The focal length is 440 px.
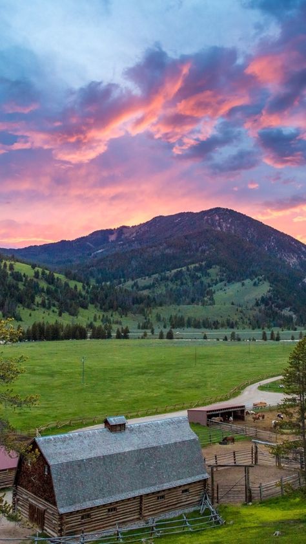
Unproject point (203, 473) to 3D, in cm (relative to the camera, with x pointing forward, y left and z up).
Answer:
(4084, -461, -1857)

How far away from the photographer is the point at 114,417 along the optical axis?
40.5 m

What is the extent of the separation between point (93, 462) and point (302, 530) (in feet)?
54.5

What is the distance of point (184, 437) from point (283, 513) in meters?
11.2

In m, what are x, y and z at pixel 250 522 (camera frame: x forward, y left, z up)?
(32.31, -7.09, -18.22)

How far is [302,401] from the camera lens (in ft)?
116

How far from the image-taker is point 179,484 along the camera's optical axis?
38750 millimetres

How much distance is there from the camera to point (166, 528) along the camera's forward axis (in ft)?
112

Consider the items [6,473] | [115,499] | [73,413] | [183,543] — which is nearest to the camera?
[183,543]

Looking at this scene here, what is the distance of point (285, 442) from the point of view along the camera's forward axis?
34656mm

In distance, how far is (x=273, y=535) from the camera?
27.5 metres

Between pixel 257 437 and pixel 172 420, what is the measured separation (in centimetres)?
1928

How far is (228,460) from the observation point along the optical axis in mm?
48250

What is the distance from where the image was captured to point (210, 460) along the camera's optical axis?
47719mm

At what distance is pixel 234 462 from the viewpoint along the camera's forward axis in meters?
47.2

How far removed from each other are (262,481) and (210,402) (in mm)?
36547

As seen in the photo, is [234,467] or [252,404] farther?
[252,404]

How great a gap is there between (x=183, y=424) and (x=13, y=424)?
3044 centimetres

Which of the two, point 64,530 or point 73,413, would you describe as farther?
point 73,413

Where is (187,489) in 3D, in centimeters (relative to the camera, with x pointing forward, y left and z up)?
(3972, -310, -1945)

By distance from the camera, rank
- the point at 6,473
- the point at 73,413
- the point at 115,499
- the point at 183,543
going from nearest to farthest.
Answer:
1. the point at 183,543
2. the point at 115,499
3. the point at 6,473
4. the point at 73,413

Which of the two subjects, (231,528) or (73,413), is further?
(73,413)

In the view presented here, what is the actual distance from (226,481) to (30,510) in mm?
18508
